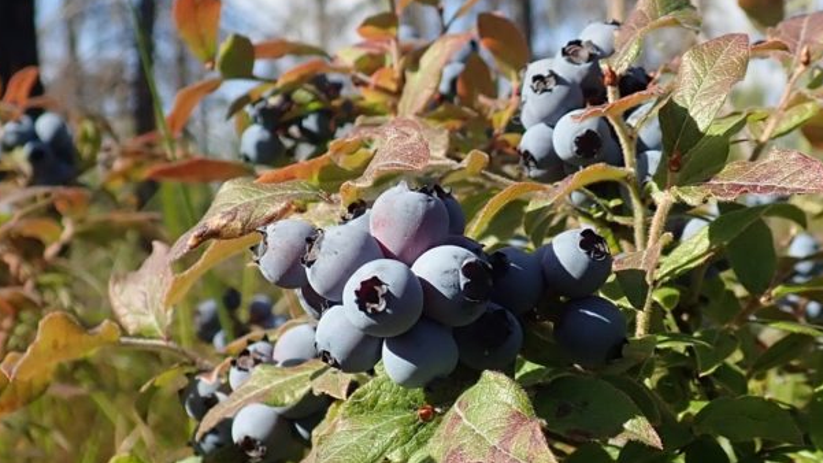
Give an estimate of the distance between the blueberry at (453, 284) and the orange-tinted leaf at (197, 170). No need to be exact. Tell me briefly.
Best guess: 10 cm.
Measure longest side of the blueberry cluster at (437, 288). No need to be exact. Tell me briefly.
Roughly 4 cm.
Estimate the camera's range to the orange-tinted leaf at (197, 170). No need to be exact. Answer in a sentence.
Its depth is about 27 cm.
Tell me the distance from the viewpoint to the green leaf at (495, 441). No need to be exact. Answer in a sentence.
I'd say 17 cm.
